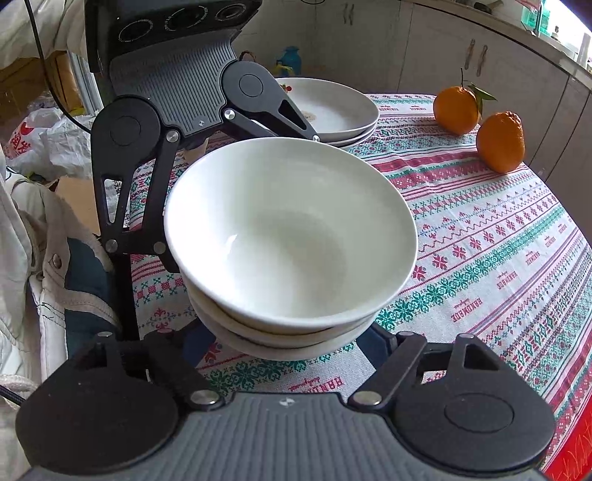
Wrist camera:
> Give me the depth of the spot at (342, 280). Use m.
About 0.134 m from the camera.
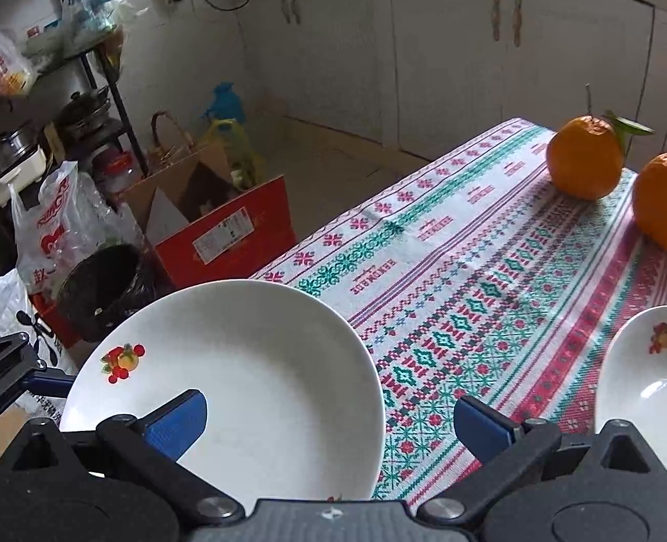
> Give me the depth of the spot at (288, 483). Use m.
About 0.169 m from the camera.
